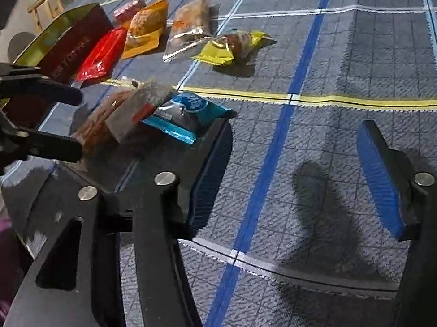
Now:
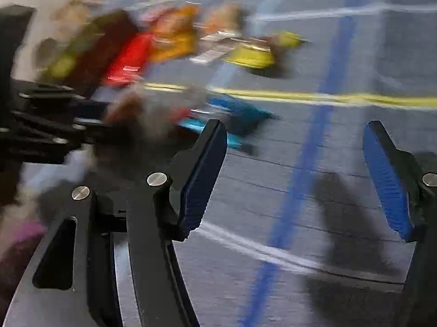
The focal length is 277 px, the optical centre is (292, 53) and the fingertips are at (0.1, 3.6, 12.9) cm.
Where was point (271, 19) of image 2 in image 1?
[242, 17]
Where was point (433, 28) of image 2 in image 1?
[405, 30]
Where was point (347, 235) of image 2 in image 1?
[310, 238]
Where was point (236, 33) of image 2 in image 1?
[206, 30]
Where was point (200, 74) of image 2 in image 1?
[167, 72]
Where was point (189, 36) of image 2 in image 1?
[159, 32]
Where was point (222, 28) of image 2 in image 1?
[192, 25]
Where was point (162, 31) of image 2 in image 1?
[133, 26]
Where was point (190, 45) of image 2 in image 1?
[159, 42]
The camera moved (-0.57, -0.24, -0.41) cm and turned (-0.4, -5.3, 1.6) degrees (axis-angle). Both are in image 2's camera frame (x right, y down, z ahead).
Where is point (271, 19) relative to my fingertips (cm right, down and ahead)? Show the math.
Match in image 1: (242, 17)
Lens distortion: small
Corrected for the turn = (242, 17) rotated by (0.4, 5.3, -1.6) degrees = (267, 17)
Parallax in x = 267 - 271 = -4 px, too small to triangulate
Estimated depth ≈ 29.7 cm
Right of the camera = (x - centre x) · depth / focal length = (271 - 292) · 29.7 / 277 = -2.3 cm
Down from the camera = (y - centre y) · depth / focal length = (19 - 53) · 29.7 / 277 = -3.6 cm
Offset = (right, down, depth) - fingertips = (-2.3, -3.6, 29.7) - (0.1, 3.6, 12.9) = (-2.4, -7.2, 16.8) cm
Between the fingers? no
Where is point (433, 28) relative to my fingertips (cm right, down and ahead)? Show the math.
Match in image 1: (405, 30)
Lens distortion: too large to triangulate
Estimated depth ≈ 20.6 cm
Right of the camera ≈ 11.5 cm
Down from the camera ≈ -2.1 cm
Offset = (right, down, depth) - fingertips = (11.5, -2.1, 20.6) - (0.1, 3.6, 12.9) = (11.4, -5.7, 7.7) cm
Between the fingers? no
